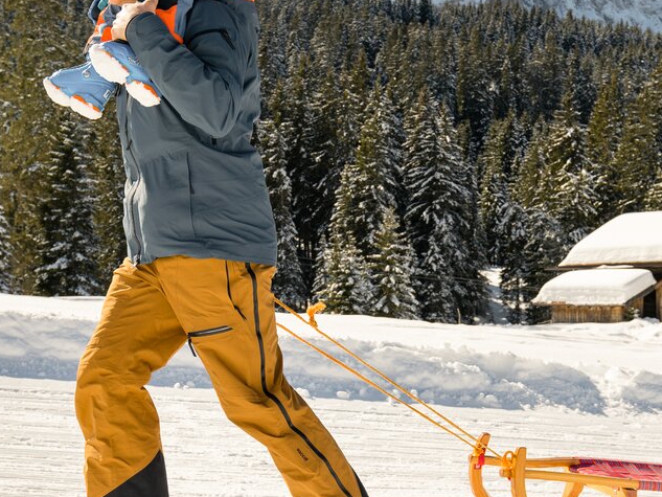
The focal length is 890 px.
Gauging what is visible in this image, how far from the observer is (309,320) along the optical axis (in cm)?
439

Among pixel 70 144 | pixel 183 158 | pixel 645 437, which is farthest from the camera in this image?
pixel 70 144

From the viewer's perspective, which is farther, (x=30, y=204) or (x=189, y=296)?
(x=30, y=204)

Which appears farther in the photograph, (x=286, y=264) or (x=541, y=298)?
(x=286, y=264)

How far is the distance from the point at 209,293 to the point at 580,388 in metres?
5.17

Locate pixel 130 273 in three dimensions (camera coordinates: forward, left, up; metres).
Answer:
(3.13, 0.66, -0.08)

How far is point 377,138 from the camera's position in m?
48.6

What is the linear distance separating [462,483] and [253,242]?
2.26 m

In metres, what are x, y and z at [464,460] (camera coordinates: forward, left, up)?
(5.03, -0.76, -1.19)

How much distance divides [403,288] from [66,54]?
56.0ft

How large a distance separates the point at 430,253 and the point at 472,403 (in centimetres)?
3993

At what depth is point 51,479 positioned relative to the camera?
4.22 m

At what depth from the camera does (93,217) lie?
125 feet

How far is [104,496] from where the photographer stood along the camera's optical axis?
301cm

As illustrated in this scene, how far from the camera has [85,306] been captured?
9829 millimetres

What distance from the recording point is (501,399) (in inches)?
278

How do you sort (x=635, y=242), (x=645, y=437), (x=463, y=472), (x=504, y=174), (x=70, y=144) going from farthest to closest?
(x=504, y=174)
(x=70, y=144)
(x=635, y=242)
(x=645, y=437)
(x=463, y=472)

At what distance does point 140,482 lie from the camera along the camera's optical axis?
9.90 feet

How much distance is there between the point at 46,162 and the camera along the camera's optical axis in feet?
122

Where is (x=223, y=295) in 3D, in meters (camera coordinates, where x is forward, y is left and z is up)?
(2.86, 0.33, -0.14)

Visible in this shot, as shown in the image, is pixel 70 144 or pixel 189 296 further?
pixel 70 144

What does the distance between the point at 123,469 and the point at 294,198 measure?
51.6 metres

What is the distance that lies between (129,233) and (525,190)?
6008 cm
